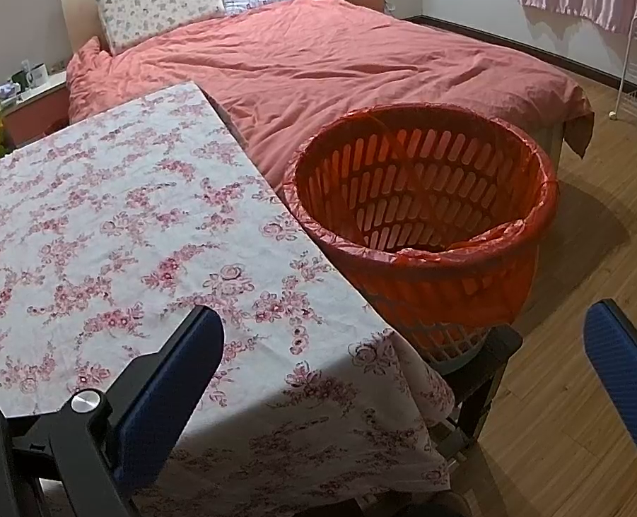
From the viewpoint of this photo, the salmon cover at 336,63 is 52.2 inches away.
Of the orange slatted basket at 425,212 and pixel 295,144, the lower depth value goes to the orange slatted basket at 425,212.
The vector from the salmon cover at 336,63 to the orange slatted basket at 425,212 has a length of 36.9 inches.
